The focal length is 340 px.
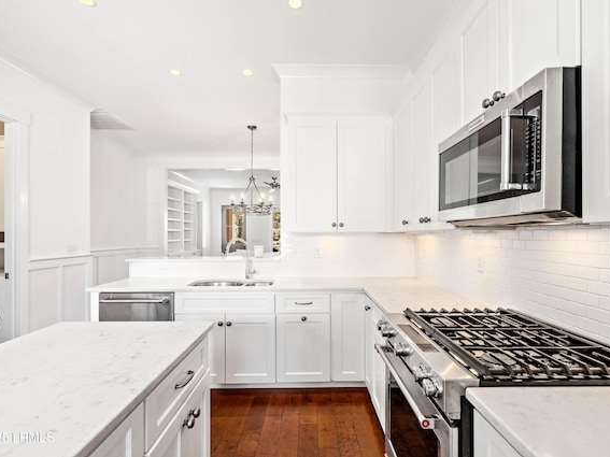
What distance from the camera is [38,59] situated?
282 centimetres

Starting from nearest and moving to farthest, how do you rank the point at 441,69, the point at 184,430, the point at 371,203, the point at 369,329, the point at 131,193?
the point at 184,430 → the point at 441,69 → the point at 369,329 → the point at 371,203 → the point at 131,193

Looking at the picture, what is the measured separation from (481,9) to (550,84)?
2.56ft

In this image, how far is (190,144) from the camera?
5367 mm

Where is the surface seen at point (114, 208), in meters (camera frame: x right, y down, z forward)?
(-2.79, -0.30, 5.08)

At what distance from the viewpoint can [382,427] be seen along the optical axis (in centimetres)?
211

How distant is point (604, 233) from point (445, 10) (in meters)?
1.71

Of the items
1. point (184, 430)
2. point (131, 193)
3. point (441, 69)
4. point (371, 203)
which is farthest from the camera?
point (131, 193)

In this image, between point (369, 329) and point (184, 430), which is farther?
point (369, 329)

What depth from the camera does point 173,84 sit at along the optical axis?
3.25 metres

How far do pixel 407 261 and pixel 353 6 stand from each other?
215 centimetres

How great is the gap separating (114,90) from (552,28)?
11.9 ft

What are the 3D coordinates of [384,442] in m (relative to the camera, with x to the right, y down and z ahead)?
(0.47, 1.27, 2.00)

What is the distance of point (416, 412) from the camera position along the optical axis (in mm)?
1186

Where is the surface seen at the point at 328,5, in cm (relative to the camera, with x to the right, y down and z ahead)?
(15, -139, 213)

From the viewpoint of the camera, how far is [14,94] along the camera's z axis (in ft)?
9.59

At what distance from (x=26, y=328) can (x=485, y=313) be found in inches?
143

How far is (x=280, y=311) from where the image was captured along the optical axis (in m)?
2.73

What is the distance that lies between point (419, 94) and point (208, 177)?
6.06 metres

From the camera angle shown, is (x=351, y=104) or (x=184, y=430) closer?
(x=184, y=430)

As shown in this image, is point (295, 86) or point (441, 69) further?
point (295, 86)

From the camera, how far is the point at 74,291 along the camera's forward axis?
11.9 feet

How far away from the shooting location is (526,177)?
3.28ft
